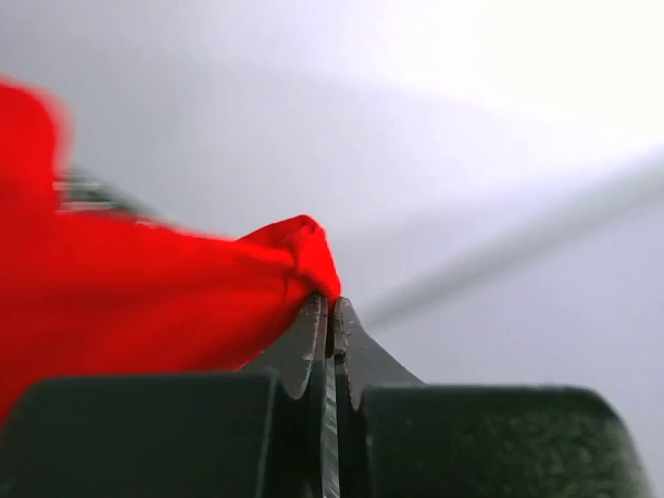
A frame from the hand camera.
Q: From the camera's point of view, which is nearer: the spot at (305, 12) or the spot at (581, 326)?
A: spot at (305, 12)
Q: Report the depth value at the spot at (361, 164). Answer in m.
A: 0.780
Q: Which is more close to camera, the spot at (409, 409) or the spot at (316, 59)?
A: spot at (409, 409)
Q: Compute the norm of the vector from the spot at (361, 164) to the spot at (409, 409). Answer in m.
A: 0.767
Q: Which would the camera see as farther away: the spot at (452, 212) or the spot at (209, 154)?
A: spot at (452, 212)
